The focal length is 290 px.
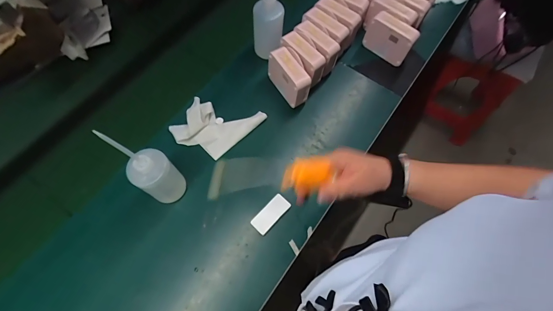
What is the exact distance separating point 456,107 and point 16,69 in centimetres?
174.7

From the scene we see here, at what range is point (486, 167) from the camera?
411 millimetres

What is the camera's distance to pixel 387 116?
0.751 meters

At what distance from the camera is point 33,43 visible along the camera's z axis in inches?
28.50

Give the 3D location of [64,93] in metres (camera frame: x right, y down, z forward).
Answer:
(-0.602, -0.175, 0.821)

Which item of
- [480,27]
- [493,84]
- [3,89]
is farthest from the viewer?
[493,84]

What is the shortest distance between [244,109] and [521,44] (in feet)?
2.895

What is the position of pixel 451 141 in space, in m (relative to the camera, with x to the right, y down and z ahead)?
(0.915, -0.072, 1.509)

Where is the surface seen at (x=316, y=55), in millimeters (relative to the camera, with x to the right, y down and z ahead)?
(97, -242, 698)

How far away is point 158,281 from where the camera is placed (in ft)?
2.121

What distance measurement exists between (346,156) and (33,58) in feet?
2.737

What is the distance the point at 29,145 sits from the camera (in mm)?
832

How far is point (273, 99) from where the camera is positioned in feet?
2.429

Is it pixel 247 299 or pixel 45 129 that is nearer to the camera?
pixel 247 299

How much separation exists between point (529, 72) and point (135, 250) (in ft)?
4.534

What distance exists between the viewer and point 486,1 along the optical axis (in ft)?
2.980

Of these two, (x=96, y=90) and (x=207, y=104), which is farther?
(x=96, y=90)

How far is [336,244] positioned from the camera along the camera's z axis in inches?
49.16

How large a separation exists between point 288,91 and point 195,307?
1.684 feet

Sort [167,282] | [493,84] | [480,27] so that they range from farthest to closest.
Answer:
1. [493,84]
2. [480,27]
3. [167,282]

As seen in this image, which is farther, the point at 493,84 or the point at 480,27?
the point at 493,84

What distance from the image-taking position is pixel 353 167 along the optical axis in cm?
40.9

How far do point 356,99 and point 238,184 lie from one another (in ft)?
1.240
